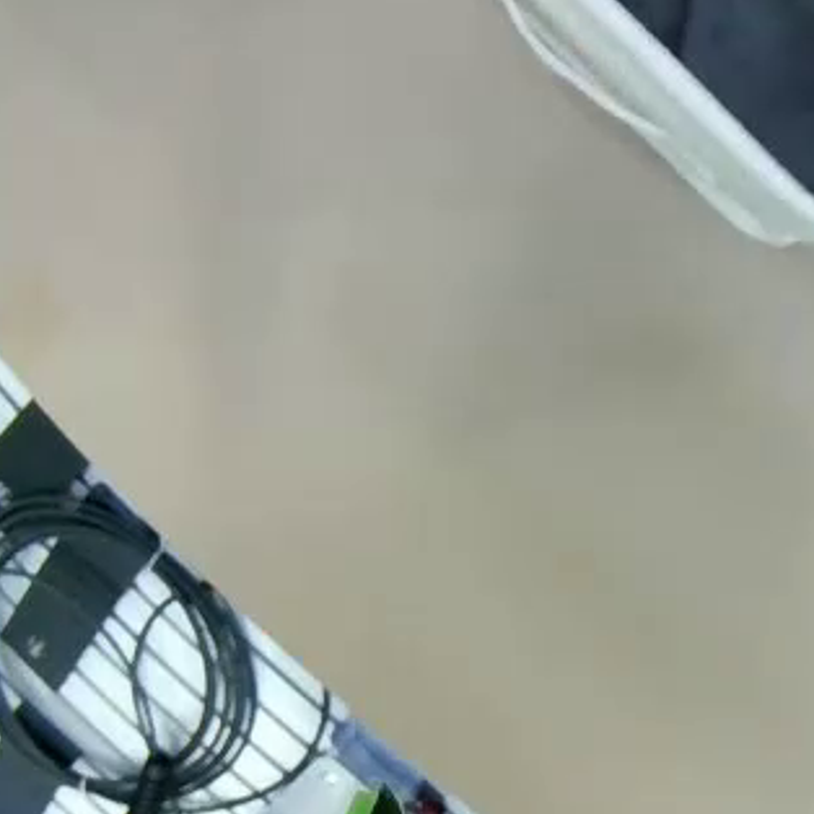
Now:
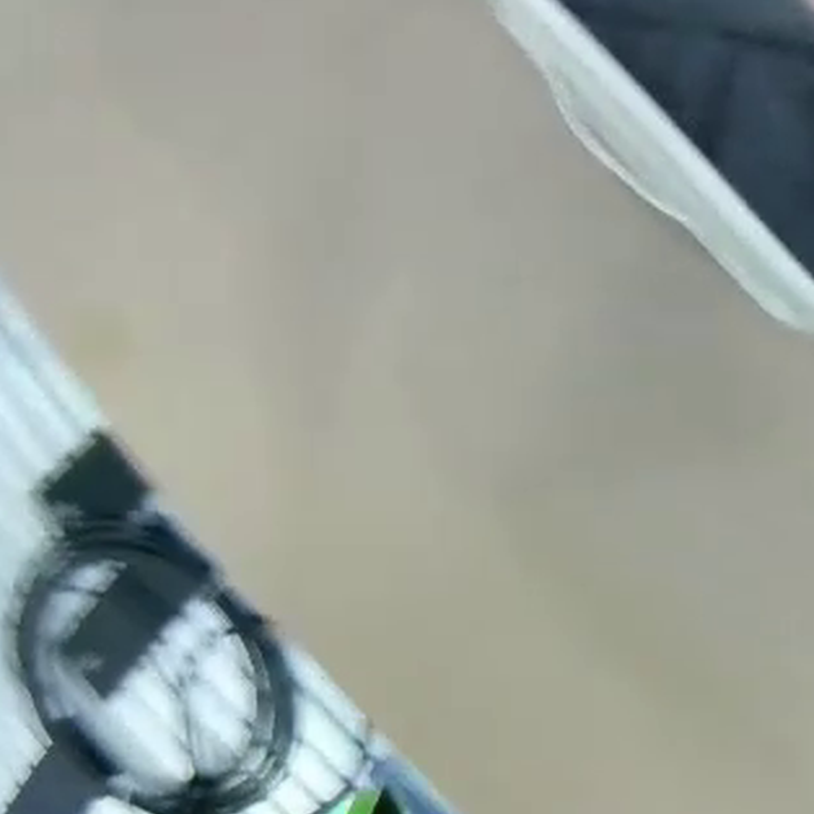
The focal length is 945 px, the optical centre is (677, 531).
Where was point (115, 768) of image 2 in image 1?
[69, 756]
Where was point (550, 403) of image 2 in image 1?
[505, 336]
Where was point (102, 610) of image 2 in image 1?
[40, 591]
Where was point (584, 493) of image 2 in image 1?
[546, 431]
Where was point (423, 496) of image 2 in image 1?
[374, 445]
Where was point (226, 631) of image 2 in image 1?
[168, 600]
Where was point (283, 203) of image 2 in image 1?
[206, 142]
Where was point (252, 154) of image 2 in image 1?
[171, 92]
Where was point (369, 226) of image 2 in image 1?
[300, 159]
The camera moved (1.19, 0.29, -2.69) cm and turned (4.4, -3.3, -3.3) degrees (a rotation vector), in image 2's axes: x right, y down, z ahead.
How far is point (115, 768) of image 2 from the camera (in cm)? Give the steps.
Same point in image 1: (69, 756)
Lens distortion: too large to triangulate
Depth ≈ 61.1 cm
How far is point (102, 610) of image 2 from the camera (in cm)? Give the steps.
Same point in image 1: (40, 591)
Lens distortion: too large to triangulate
Depth ≈ 57.6 cm
